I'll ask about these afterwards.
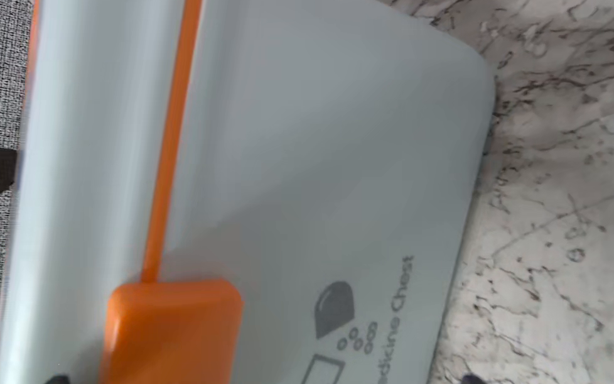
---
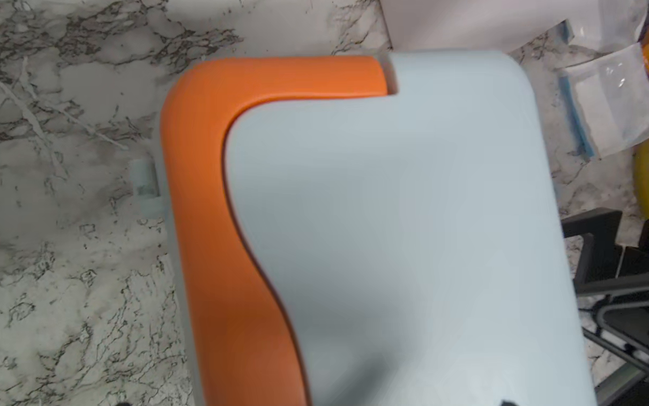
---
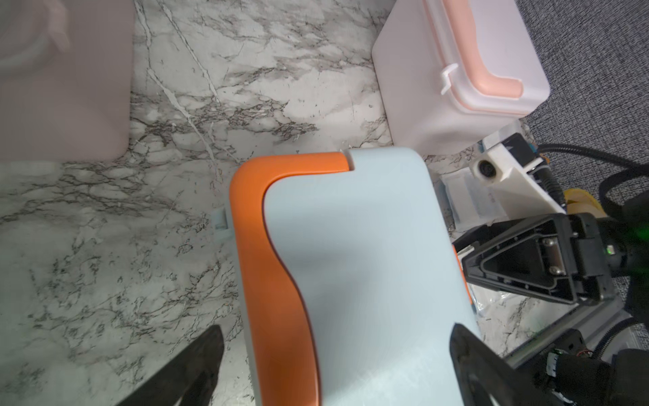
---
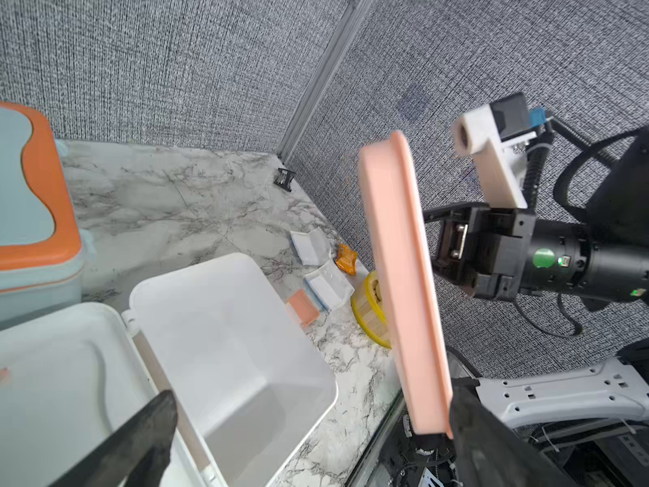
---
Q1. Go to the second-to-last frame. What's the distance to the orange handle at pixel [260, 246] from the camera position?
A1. 0.128 m.

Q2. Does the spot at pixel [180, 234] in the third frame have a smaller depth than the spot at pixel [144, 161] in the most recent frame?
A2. Yes.

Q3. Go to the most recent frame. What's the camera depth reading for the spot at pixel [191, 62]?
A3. 0.565 m.

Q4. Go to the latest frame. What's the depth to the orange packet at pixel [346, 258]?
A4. 0.710 m.

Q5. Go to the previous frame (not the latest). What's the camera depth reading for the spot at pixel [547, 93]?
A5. 0.289 m.

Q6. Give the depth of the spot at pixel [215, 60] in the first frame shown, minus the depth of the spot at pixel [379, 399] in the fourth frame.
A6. -0.412 m.

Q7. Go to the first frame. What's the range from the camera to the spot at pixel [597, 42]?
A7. 0.148 m.

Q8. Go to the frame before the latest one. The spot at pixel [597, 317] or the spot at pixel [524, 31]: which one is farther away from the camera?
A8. The spot at pixel [597, 317].

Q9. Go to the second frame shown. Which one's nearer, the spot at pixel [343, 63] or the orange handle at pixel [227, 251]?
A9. The orange handle at pixel [227, 251].

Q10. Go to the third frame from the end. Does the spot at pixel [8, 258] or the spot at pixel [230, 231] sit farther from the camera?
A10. The spot at pixel [8, 258].

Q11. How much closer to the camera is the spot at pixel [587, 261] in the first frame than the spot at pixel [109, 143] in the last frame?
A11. 0.359 m.

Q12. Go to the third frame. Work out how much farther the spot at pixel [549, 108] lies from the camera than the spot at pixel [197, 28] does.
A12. 0.273 m.

